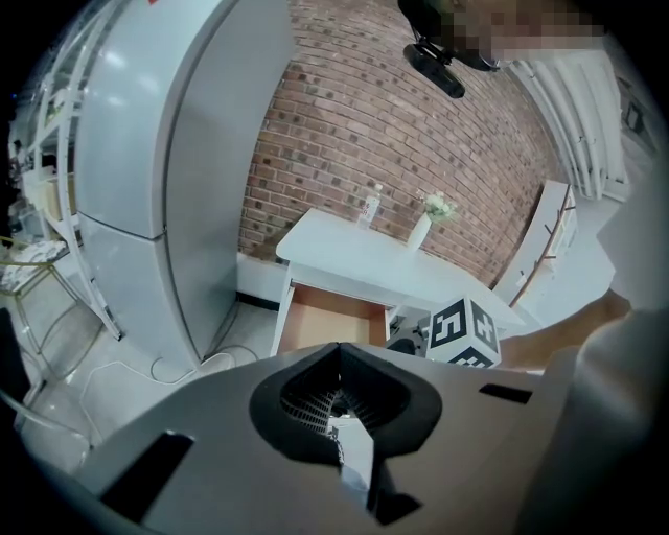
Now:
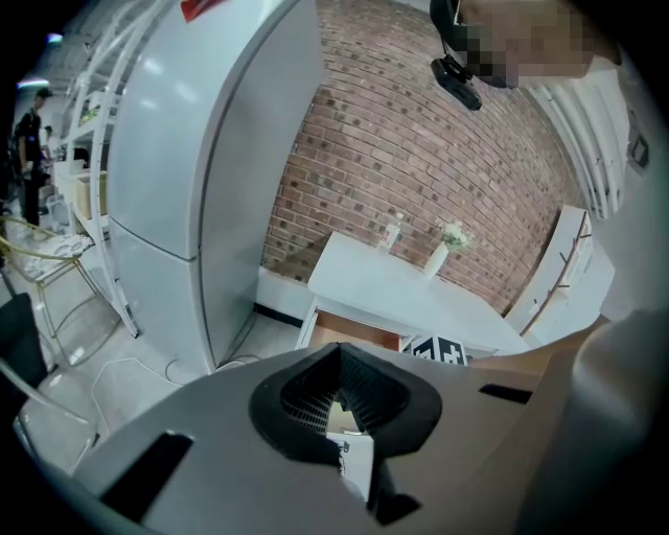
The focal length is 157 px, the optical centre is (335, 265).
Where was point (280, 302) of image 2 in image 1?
[262, 288]
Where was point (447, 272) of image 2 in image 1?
[432, 246]
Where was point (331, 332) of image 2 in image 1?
[312, 309]
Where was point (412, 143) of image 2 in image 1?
[388, 114]
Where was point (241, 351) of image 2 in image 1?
[226, 342]
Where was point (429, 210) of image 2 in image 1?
[409, 182]
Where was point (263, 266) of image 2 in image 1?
[242, 252]
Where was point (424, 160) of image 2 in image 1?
[402, 131]
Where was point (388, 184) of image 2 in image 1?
[365, 156]
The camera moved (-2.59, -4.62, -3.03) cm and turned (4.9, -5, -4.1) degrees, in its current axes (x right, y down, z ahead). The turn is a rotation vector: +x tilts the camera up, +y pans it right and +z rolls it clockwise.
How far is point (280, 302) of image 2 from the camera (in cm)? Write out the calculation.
Match in image 1: (262, 288)
Lens distortion: small
Corrected for the turn = (262, 288) rotated by (-4.9, 5, 4.1) degrees = (275, 296)
Shift in y = 296 - 302 = -6 px, too small to triangulate
Depth by eye ≈ 100.5 cm
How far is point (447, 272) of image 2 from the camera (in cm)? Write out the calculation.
Match in image 1: (432, 246)
Lens distortion: too large to triangulate
Depth by eye ≈ 91.7 cm
